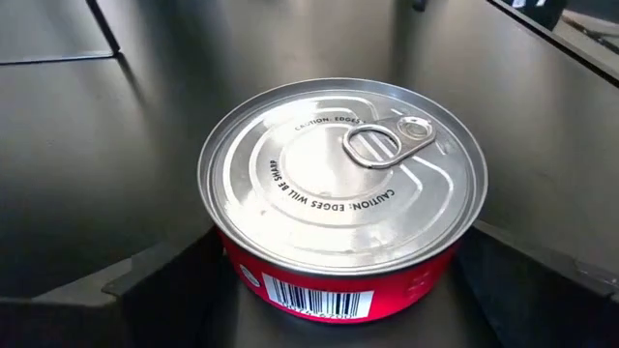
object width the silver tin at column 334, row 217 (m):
0.082
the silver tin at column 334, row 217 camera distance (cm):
8.0
